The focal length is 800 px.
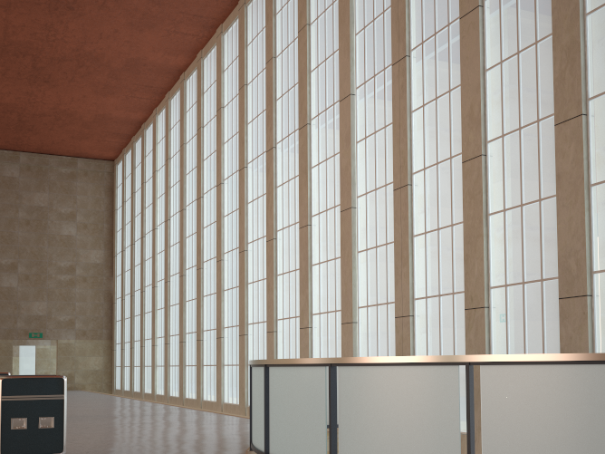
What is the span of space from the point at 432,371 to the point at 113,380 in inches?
2095

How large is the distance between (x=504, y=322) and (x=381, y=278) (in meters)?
5.84

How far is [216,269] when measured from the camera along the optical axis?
3699cm

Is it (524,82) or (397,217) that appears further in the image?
(397,217)

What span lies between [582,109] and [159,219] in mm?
35851

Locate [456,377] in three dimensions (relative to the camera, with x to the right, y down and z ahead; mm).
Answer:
(1836, 1792, 9390)

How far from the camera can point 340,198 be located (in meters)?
25.3

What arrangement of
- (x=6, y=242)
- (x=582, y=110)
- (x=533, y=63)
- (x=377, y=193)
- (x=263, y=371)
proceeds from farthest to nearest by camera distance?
(x=6, y=242)
(x=377, y=193)
(x=533, y=63)
(x=582, y=110)
(x=263, y=371)

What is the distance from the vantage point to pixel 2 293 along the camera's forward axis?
5823 centimetres

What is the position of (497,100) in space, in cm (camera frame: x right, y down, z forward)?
(442, -285, 1834)

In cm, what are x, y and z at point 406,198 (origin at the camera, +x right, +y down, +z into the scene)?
(278, -77, 2153)

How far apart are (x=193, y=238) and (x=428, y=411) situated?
107 ft

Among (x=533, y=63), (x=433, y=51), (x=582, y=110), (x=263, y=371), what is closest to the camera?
(x=263, y=371)

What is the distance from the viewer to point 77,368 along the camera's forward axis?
195ft

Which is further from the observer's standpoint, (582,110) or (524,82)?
(524,82)

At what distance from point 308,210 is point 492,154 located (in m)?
10.2

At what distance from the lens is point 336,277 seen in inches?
1005

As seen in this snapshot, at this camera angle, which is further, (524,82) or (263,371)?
(524,82)

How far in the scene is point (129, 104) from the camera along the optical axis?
49.7 m

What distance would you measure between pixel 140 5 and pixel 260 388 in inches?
1051

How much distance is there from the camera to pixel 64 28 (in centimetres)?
3902

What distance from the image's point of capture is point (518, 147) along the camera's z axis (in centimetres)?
1749

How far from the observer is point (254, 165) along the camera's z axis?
1318 inches
